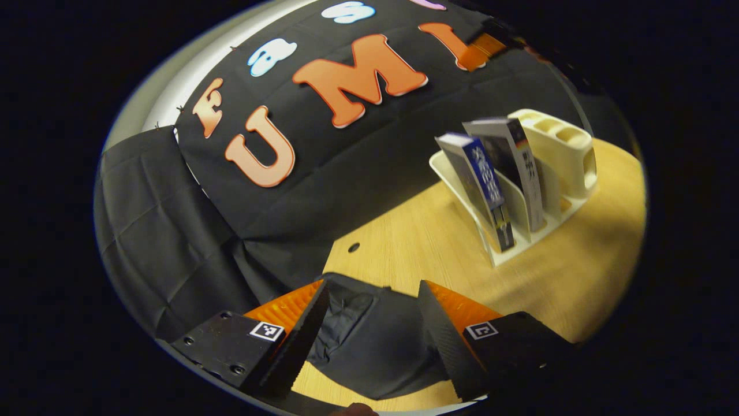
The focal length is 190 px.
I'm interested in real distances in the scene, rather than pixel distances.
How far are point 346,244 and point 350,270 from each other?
0.19 metres

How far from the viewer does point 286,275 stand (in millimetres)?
893

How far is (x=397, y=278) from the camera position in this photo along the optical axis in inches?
16.35

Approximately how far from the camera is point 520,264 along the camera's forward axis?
23.6cm

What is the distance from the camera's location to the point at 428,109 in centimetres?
49.5

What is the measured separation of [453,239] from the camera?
0.41 meters

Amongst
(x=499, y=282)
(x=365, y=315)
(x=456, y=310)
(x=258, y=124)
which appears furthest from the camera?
(x=258, y=124)

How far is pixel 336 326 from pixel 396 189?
1.806ft

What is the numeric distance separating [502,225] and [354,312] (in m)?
0.35

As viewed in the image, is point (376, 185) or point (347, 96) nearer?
point (347, 96)

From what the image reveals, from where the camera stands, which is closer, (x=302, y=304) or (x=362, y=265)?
(x=302, y=304)

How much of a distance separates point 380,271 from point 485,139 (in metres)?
0.44

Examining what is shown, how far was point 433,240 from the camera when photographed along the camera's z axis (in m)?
0.45

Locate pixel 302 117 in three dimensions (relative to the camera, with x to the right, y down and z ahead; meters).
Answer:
(-0.225, -0.364, 0.522)

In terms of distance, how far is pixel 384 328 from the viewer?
0.28 metres

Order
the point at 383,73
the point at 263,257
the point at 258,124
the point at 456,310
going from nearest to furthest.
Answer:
the point at 456,310 → the point at 383,73 → the point at 258,124 → the point at 263,257

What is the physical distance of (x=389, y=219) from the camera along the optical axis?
684 millimetres

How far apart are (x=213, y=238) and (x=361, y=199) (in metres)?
0.79

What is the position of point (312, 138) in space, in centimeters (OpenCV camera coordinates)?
(-19.4, -28.5, 56.8)

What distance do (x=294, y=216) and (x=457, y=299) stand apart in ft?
2.53

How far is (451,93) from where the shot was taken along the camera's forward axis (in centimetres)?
45.1

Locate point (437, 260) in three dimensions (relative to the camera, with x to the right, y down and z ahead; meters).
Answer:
(0.158, 0.126, 0.386)

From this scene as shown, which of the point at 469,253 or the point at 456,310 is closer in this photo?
the point at 456,310
